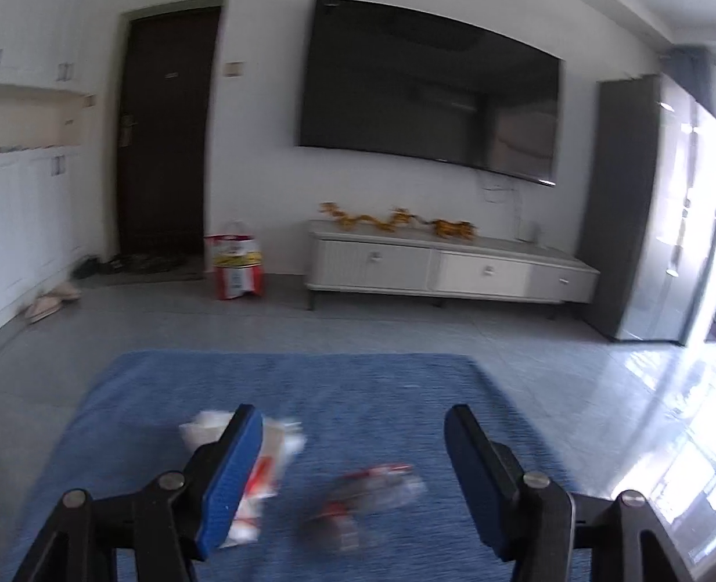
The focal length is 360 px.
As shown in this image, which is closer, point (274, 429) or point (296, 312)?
point (274, 429)

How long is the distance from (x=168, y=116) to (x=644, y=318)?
3.569 meters

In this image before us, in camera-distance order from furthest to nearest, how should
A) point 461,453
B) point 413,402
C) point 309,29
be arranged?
point 309,29, point 413,402, point 461,453

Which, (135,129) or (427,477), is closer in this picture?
(427,477)

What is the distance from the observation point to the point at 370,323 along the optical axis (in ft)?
5.725

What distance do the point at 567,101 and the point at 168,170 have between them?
2843mm

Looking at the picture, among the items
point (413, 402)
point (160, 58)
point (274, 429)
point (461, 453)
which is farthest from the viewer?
point (160, 58)

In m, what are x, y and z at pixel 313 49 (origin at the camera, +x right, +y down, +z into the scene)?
(-0.222, -1.266, 1.542)

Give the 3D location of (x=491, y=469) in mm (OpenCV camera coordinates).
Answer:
(34, 44, 77)

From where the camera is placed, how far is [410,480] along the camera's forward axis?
307mm

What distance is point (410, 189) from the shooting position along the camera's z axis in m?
1.923

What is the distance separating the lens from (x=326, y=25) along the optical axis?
1495 millimetres

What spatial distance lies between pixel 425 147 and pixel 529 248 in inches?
35.04

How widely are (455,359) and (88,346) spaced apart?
154.4 cm

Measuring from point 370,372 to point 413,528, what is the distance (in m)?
0.258

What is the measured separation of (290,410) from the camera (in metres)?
0.412

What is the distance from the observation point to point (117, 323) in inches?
58.11

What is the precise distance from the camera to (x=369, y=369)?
510mm

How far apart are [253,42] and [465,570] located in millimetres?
2183

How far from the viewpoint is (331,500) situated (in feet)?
0.927

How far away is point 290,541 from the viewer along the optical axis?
9.75 inches

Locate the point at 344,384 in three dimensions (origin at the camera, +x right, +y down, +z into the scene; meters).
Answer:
(-0.018, 0.127, 0.473)
